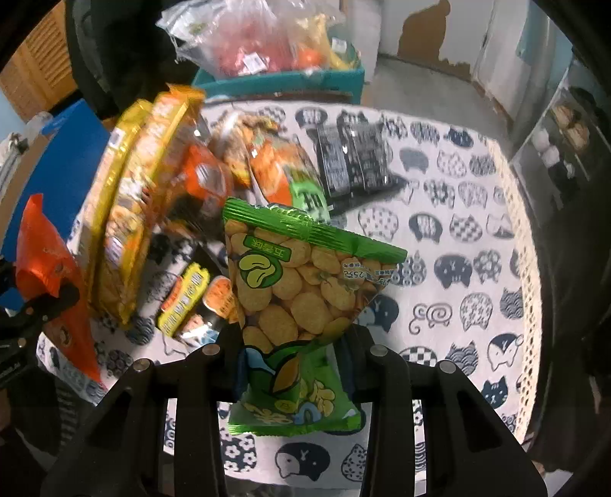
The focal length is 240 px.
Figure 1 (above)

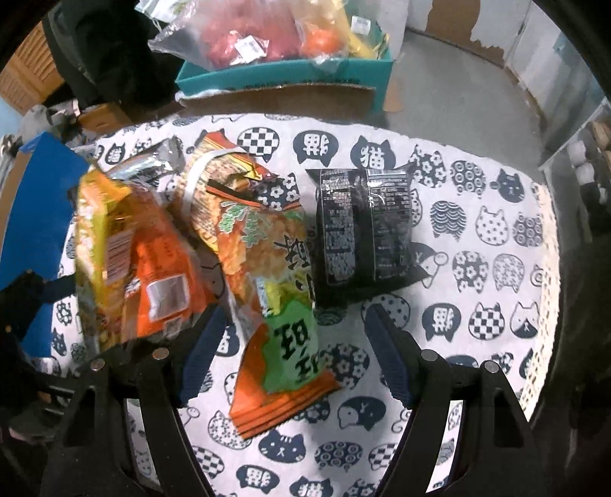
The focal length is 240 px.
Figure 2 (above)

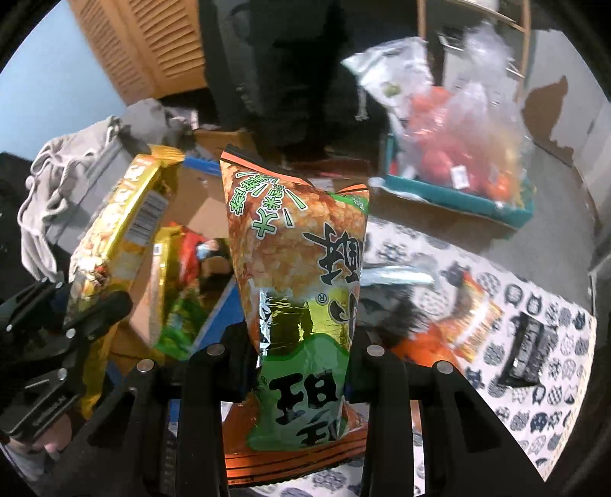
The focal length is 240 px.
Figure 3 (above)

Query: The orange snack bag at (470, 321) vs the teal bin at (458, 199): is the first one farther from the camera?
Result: No.
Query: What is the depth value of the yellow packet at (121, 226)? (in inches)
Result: 4.1 inches.
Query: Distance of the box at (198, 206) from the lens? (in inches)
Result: 15.6 inches.
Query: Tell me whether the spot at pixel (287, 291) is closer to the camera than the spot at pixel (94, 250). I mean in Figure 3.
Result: Yes.
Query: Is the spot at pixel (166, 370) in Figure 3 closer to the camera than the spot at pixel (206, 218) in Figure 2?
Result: Yes.
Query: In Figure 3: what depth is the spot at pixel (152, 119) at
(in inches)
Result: 24.1 inches.
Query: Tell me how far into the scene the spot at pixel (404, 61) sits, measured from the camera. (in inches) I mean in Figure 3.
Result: 14.1 inches.
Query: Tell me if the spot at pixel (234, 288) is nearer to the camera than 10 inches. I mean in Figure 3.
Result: Yes.
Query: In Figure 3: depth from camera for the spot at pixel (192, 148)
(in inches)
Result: 33.5 inches.
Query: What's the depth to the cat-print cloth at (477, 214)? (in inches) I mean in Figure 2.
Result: 6.8 inches.
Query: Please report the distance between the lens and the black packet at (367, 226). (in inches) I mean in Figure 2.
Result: 6.3 inches.
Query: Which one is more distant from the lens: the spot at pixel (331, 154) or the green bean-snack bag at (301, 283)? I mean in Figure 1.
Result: The spot at pixel (331, 154).
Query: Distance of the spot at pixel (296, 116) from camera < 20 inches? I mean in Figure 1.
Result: Yes.
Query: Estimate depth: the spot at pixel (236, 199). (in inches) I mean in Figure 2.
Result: 5.8 inches.
